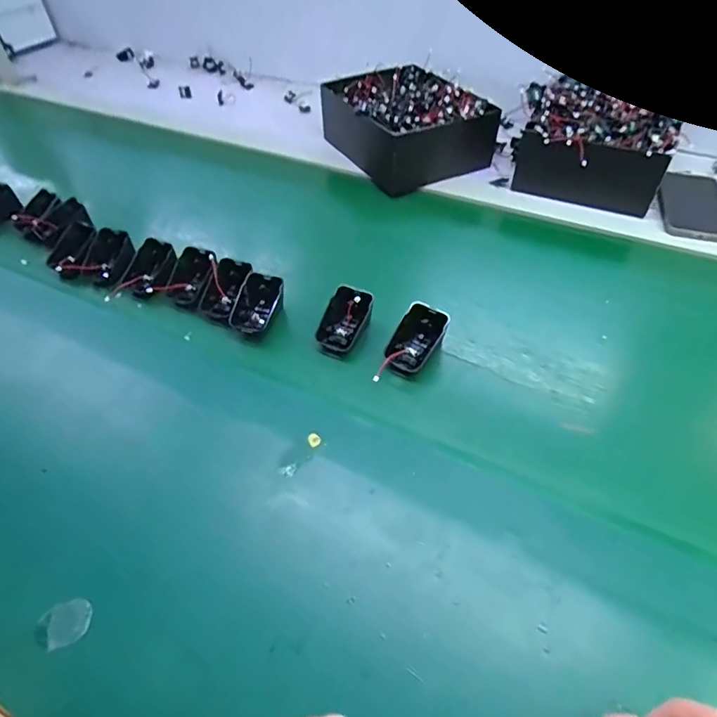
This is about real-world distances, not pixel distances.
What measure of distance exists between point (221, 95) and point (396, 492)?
83.9cm

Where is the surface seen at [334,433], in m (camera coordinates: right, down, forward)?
(-0.022, 0.067, 0.428)

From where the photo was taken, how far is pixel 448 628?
1.073ft

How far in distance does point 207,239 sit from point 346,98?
0.316 meters

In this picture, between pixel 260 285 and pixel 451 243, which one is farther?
pixel 451 243

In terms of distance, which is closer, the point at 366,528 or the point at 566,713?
the point at 566,713

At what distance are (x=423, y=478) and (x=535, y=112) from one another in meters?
0.532

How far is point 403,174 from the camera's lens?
0.678 metres

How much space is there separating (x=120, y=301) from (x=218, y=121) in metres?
0.501

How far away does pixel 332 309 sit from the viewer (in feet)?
1.641

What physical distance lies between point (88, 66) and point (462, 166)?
870 mm

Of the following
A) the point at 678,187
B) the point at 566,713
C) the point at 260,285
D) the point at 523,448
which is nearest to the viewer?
the point at 566,713

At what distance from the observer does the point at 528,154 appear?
2.089 feet

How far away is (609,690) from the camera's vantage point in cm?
29.8

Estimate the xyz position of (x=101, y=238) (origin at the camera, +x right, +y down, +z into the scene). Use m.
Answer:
(-0.310, -0.144, 0.579)

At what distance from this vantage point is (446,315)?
470 millimetres

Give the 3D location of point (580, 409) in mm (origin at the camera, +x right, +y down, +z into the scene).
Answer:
(206, 47, 445)

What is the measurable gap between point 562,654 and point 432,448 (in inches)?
6.70

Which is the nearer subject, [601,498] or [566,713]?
[566,713]

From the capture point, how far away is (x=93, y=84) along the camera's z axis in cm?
104.0

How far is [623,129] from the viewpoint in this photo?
23.92 inches

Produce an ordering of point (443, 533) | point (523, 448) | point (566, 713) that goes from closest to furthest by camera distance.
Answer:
point (566, 713)
point (443, 533)
point (523, 448)

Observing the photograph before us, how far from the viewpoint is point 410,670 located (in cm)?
31.7
